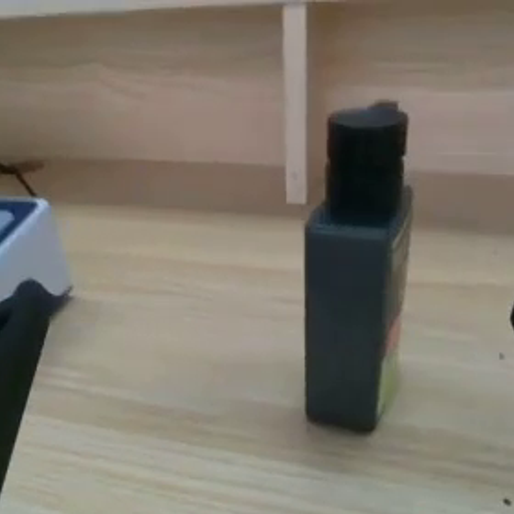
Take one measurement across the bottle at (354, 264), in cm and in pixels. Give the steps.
Physical size ≈ 14.1 cm
Endpoints: (341, 426), (368, 106)
Apparent size = √((368 − 341)² + (426 − 106)²) = 321 px
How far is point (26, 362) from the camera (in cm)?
11.3
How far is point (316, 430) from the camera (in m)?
0.291
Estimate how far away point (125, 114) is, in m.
0.649
